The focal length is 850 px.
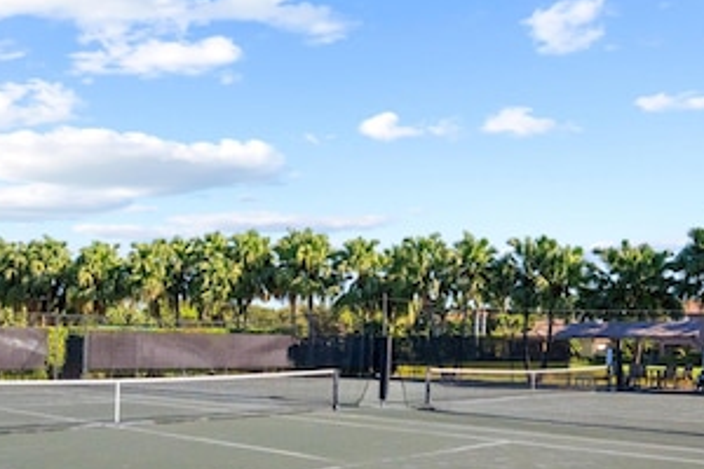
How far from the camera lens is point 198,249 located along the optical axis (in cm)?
6220

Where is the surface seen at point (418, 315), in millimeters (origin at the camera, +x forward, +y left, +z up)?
(53801, -4165, -5184)

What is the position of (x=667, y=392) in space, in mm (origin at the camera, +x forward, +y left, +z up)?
(33965, -12435, -6323)

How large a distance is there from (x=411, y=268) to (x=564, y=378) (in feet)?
55.4

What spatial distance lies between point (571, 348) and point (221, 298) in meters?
24.5

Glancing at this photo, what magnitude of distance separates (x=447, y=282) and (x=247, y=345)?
2058 centimetres

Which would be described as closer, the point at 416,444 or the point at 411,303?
the point at 416,444

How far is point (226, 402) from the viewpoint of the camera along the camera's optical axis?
80.2 ft

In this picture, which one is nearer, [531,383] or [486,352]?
[531,383]

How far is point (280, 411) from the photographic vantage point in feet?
71.2

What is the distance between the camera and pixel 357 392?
97.6ft

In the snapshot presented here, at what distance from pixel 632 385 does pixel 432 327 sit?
15035 millimetres

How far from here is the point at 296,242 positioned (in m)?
57.8

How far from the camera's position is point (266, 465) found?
12389 millimetres

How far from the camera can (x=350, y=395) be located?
93.9ft

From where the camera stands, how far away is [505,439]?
1648 centimetres

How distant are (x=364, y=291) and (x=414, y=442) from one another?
41.6 meters

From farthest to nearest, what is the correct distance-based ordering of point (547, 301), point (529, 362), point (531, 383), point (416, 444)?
point (547, 301), point (529, 362), point (531, 383), point (416, 444)

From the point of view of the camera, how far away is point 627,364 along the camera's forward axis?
127 ft

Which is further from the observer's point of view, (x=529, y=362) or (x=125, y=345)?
(x=529, y=362)

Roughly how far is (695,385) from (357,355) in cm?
1496

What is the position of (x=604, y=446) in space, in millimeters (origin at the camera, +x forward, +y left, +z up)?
(15648, -4630, -3929)

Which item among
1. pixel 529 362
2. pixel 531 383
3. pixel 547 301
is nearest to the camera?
pixel 531 383
